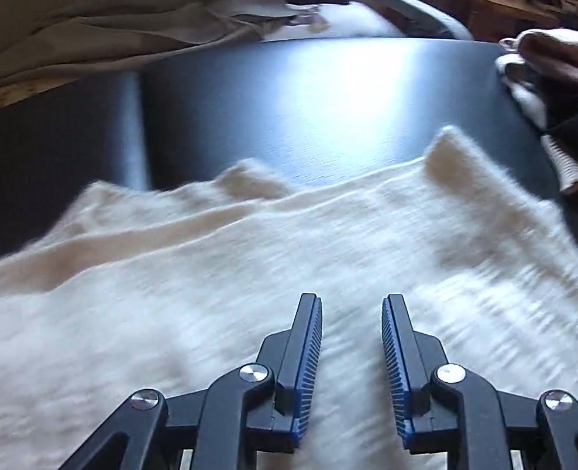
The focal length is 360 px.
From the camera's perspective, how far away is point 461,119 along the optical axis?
33.5cm

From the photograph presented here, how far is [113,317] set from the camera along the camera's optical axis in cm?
14.0

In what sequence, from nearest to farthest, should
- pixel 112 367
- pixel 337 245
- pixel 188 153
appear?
pixel 112 367 → pixel 337 245 → pixel 188 153

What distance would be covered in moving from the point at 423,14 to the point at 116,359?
0.870 meters

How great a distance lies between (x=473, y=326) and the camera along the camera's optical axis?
5.09 inches

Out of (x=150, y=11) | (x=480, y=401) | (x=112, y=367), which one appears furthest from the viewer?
(x=150, y=11)

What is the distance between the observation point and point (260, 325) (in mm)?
138

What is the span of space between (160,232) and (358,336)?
0.105 metres

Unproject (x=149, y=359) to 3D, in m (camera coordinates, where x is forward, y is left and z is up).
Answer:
(0.127, 0.055, -0.048)

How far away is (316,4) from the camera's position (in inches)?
29.95

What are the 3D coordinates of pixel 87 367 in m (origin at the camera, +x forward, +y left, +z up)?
(0.124, 0.084, -0.055)

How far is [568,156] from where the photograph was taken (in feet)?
0.918

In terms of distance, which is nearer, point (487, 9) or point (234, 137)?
point (234, 137)

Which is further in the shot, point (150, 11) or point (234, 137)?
point (150, 11)

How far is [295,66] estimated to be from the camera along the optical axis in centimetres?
38.4

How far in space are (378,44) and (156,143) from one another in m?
0.348

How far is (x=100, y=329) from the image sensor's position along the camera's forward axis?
0.445ft

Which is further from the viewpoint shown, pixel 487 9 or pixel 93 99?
pixel 487 9

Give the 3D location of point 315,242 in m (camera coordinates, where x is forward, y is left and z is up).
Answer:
(0.166, -0.012, -0.003)

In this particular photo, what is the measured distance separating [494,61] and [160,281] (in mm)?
580

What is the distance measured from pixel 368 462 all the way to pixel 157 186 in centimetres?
22.2

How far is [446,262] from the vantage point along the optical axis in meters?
0.154

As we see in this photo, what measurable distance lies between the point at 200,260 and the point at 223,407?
0.319 feet
